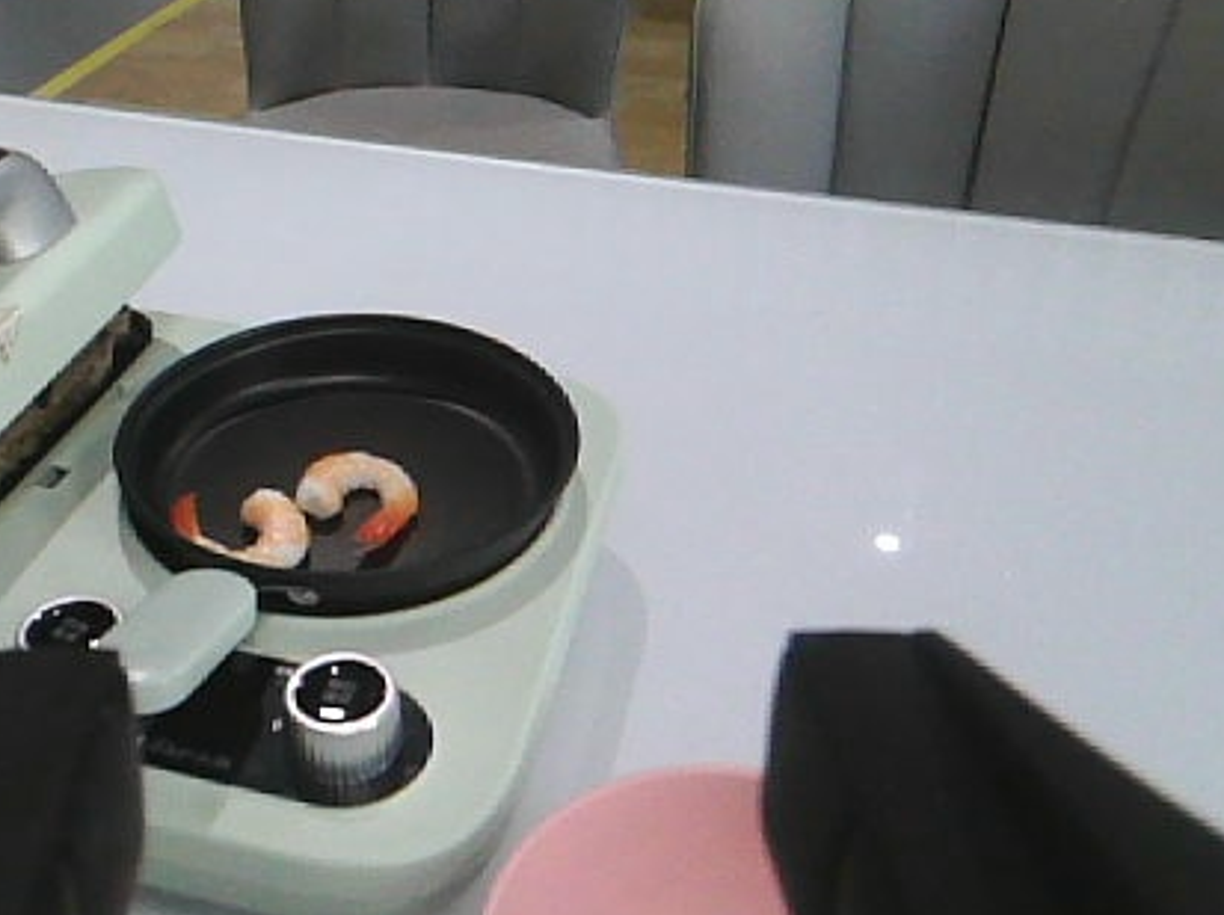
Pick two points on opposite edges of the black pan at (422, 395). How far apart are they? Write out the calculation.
Real size ≈ 15.6 cm
Opposite edges: (117, 464), (573, 464)
Size in the image = 573 - 117 = 456 px
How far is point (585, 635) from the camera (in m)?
0.537
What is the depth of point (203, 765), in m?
0.406
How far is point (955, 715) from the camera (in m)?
0.094
